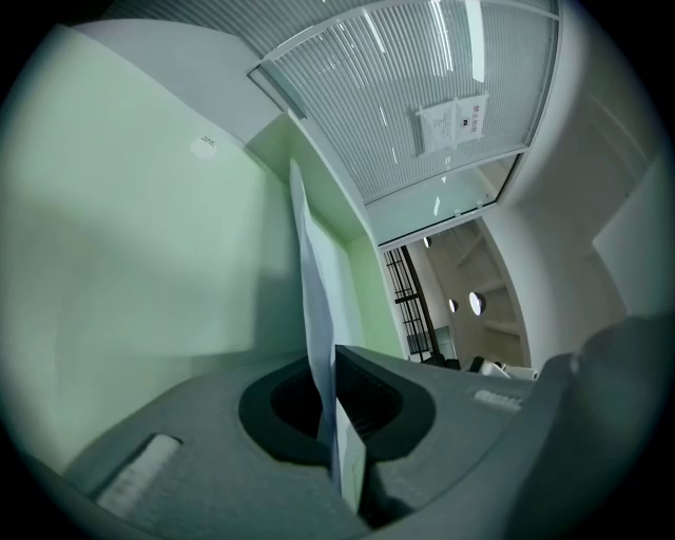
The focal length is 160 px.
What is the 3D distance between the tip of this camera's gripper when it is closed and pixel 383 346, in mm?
100

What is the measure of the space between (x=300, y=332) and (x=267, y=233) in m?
0.093

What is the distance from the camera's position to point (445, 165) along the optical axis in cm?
93.6

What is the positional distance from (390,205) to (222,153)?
1444mm

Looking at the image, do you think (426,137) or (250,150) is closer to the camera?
(250,150)

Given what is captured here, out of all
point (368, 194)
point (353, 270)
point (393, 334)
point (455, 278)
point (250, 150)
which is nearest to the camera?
point (250, 150)

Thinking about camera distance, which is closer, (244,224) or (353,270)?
(244,224)

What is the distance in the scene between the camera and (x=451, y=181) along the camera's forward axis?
1.115m

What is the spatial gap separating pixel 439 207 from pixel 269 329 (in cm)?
193.6

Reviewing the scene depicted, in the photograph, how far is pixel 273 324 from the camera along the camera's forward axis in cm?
10.7

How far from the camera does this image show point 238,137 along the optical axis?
0.127 metres

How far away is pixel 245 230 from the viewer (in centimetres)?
11.3

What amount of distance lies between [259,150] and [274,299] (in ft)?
0.494

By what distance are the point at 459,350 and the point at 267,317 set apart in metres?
6.770

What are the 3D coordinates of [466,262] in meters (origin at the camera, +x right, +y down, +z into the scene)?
(4.133, -0.182, 4.189)

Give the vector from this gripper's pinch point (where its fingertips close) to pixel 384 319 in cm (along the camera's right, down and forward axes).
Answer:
(5.4, 1.1, 8.0)

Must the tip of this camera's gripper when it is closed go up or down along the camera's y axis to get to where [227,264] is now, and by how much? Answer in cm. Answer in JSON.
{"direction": "up", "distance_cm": 5.6}

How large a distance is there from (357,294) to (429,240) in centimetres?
663.8

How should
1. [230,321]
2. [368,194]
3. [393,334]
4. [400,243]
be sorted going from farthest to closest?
[400,243], [368,194], [393,334], [230,321]

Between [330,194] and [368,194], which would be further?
[368,194]

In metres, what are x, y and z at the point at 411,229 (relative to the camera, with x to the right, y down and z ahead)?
(0.961, -0.484, 1.860)

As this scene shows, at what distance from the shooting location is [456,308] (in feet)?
15.121

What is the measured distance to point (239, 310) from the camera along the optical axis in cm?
8.9

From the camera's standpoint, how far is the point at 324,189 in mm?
169

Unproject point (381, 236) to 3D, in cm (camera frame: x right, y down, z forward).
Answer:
(56.7, -38.4, 190.4)

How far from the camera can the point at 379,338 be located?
0.620 ft

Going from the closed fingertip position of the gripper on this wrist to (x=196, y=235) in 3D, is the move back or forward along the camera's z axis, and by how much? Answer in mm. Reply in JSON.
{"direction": "back", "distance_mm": 33}
